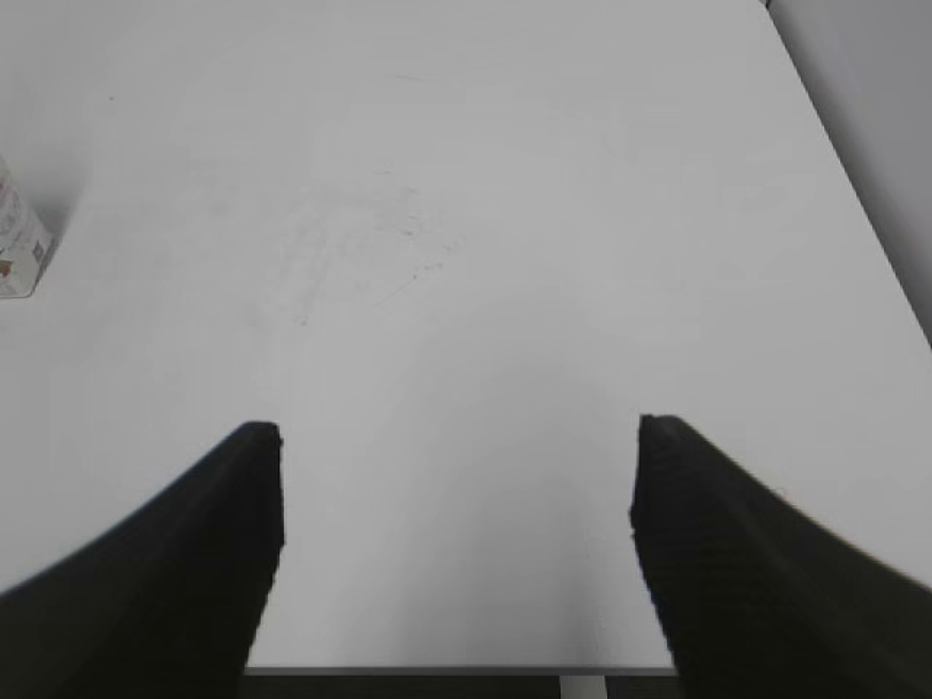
Please say whether the bottle at 22,248 lies to the right of the robot's hand.
Answer:
no
Give me the range from the camera to the bottle at 22,248. Roughly is fine.
Answer:
43 cm
